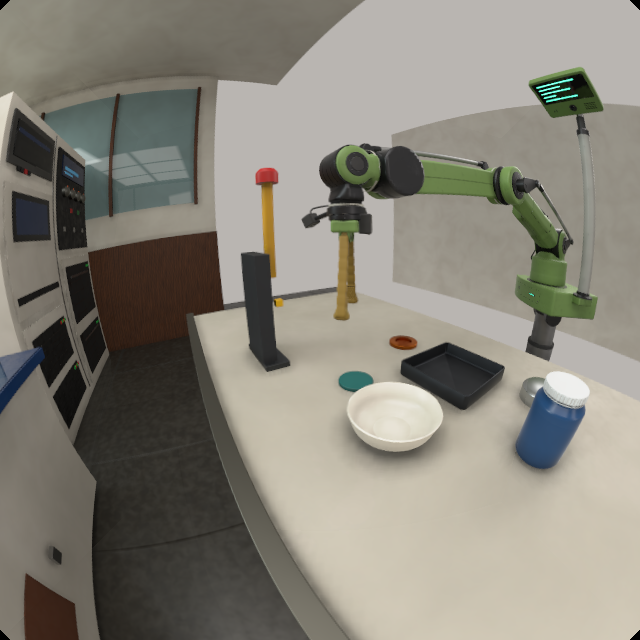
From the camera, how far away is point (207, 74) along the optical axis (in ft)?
6.60

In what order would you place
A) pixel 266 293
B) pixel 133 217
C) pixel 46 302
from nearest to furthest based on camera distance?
1. pixel 266 293
2. pixel 46 302
3. pixel 133 217

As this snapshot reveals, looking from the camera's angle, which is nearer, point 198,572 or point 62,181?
point 198,572

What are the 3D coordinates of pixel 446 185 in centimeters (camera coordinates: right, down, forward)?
(30.1, -32.0, 53.5)

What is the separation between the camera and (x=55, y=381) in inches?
42.05

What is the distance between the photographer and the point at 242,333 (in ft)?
2.70

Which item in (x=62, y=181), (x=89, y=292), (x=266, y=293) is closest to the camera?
(x=266, y=293)

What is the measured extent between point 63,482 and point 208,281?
2.52 metres

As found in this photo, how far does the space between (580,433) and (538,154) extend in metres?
4.05

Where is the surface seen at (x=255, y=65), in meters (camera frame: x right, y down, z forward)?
(-0.735, -2.902, 2.016)

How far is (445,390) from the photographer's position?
457 millimetres

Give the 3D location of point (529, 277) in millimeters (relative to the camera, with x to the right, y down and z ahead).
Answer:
(995, -202, 993)

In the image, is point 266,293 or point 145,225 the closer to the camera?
point 266,293

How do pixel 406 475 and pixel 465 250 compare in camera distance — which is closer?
pixel 406 475

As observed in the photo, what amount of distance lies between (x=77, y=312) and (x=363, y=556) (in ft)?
8.26

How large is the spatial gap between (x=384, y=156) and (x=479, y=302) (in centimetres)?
422.3

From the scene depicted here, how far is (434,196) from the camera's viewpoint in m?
4.12

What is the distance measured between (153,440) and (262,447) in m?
1.40

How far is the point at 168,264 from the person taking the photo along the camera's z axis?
2.55m

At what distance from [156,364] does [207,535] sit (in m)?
1.84

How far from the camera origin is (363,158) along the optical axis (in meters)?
0.39

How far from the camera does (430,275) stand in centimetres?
463.3

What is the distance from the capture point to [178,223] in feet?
8.30
